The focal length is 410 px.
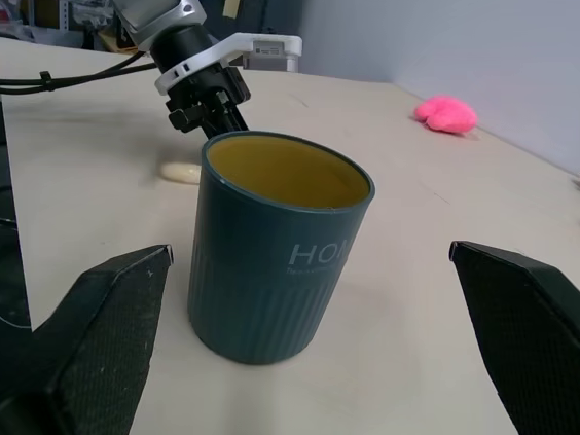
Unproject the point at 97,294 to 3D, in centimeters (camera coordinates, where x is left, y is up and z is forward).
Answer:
(3.2, -1.3, 6.8)

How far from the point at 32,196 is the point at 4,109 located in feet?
0.571

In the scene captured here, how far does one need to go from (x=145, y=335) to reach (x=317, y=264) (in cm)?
9.0

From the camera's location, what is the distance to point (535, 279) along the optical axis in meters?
0.071

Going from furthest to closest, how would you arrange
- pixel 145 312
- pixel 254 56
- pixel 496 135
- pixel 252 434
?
pixel 496 135 → pixel 254 56 → pixel 252 434 → pixel 145 312

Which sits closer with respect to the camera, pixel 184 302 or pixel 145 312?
pixel 145 312

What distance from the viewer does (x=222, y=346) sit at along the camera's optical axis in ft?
0.636

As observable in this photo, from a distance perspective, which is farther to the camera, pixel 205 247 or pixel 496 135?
pixel 496 135

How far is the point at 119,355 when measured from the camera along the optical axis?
0.072 metres

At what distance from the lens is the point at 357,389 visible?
19.9 cm

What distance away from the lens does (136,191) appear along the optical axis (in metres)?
0.315

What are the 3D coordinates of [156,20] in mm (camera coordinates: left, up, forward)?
(95, 141, 292)

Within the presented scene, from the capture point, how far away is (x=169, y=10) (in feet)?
0.954

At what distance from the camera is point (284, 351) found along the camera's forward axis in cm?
19.6

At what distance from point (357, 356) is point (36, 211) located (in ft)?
0.733

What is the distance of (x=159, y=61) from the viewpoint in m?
0.306

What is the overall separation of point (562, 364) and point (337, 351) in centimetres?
16.4

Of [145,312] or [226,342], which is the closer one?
[145,312]

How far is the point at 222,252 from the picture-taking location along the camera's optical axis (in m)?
0.165

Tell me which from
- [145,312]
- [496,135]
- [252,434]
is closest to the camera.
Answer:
[145,312]

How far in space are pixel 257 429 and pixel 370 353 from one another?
7.7 centimetres

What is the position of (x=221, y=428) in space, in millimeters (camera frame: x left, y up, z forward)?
(29, -90, 171)

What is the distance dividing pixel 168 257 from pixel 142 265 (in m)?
0.018
